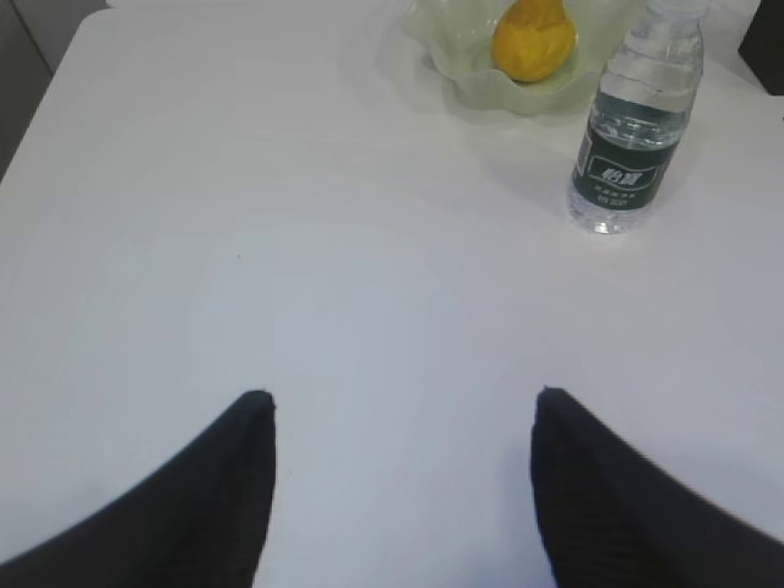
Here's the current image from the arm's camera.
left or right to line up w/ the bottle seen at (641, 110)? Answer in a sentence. In the photo, the bottle seen at (641, 110) is found to the right of the gripper.
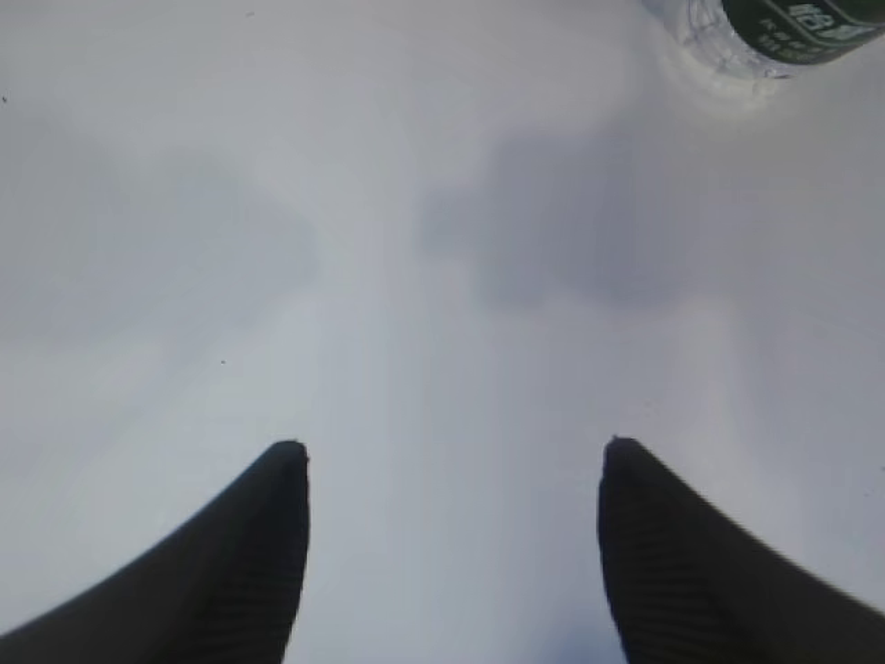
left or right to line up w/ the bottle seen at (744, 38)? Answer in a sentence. In the photo, the bottle seen at (744, 38) is found to the right of the gripper.
